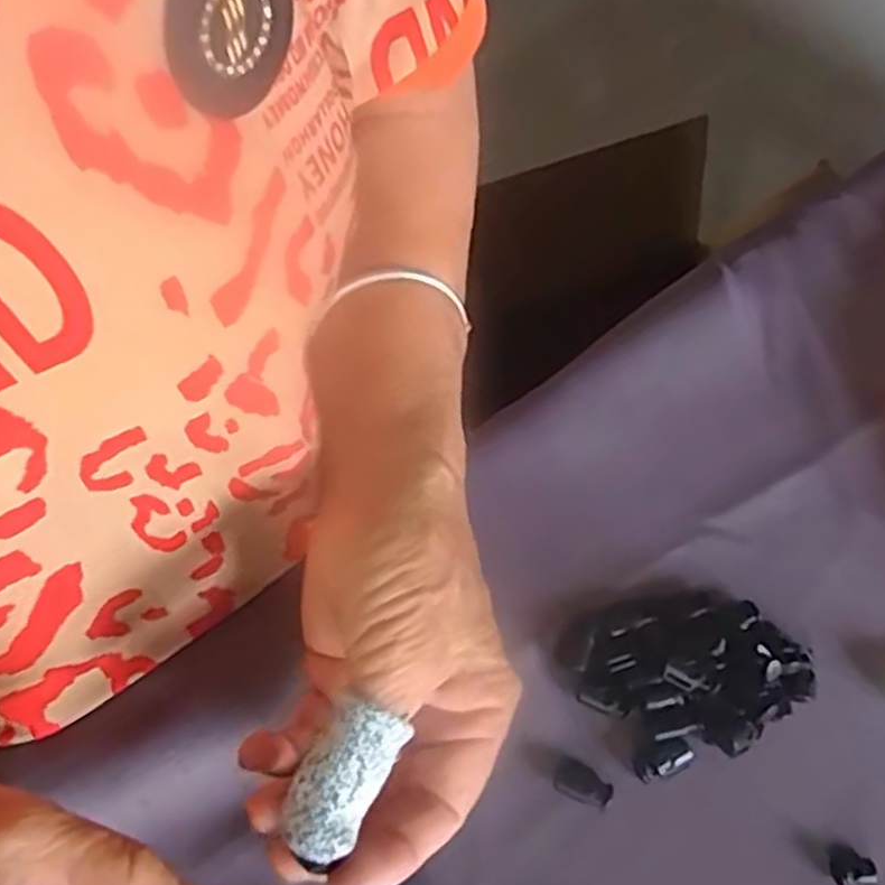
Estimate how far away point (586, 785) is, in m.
0.304
